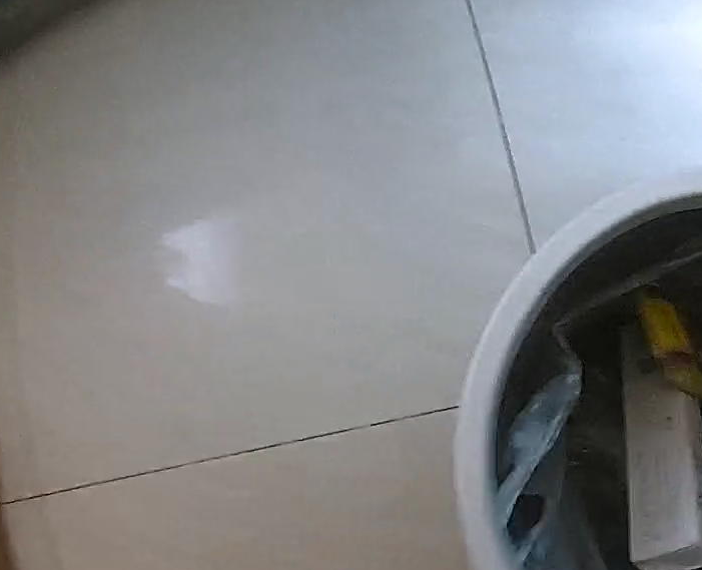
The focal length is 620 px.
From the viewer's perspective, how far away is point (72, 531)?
23.36 inches

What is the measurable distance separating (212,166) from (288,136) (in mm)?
84

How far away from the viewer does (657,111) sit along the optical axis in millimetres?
484

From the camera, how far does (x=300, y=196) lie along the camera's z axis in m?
0.566

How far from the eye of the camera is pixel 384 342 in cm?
51.9

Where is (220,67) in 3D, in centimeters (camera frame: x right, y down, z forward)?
(-14.6, -23.6, 62.0)

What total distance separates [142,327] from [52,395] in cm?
14.9

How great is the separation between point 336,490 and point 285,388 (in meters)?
0.101

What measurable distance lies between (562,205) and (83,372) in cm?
50.6

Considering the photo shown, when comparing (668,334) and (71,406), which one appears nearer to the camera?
(668,334)

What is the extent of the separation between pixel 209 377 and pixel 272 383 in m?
0.067

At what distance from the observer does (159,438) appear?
57.2 cm

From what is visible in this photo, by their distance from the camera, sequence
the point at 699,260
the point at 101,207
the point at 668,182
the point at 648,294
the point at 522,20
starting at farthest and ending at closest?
the point at 101,207
the point at 522,20
the point at 648,294
the point at 699,260
the point at 668,182

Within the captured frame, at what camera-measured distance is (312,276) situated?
0.549m

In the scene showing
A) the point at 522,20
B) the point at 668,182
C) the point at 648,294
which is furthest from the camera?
the point at 522,20

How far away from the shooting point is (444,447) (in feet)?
1.605

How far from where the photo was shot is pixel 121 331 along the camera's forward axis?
60.3cm

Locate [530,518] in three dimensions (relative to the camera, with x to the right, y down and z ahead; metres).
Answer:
(0.092, 0.121, 0.290)

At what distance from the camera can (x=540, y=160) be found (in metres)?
0.507

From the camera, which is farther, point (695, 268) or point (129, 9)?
point (129, 9)

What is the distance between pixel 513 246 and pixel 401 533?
0.263 m

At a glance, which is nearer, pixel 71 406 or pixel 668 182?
pixel 668 182

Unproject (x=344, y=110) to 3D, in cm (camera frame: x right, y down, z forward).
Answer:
(-1.0, -16.7, 56.8)
